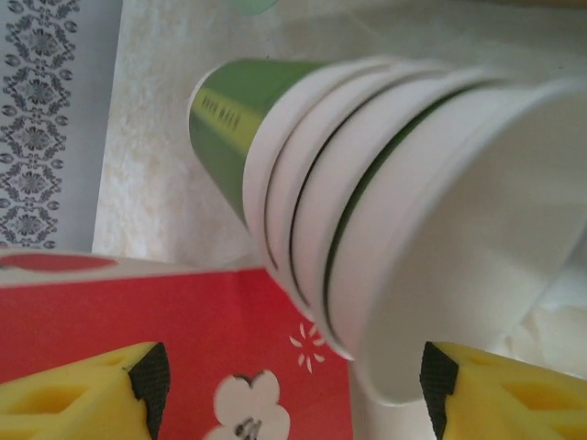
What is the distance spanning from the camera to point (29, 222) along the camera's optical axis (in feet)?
1.626

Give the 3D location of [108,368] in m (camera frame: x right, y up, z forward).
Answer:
(-0.039, -0.030, 0.075)

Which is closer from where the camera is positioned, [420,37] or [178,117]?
[420,37]

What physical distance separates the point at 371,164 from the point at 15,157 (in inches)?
21.43

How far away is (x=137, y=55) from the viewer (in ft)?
1.316

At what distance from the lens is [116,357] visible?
0.266ft

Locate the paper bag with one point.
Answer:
(183,339)

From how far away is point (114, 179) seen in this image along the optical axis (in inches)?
17.56

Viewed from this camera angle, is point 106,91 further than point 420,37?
Yes

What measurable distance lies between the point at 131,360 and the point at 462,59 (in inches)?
6.19

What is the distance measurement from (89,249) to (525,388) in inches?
23.98

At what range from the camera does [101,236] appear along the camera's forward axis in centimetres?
47.8

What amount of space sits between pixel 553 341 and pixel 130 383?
0.132 m

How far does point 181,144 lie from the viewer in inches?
12.57

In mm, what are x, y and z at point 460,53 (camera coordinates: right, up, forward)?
(68, 70, 146)

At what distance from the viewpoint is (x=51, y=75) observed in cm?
46.1

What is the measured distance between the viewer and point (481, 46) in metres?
0.140

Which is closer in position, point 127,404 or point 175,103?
point 127,404
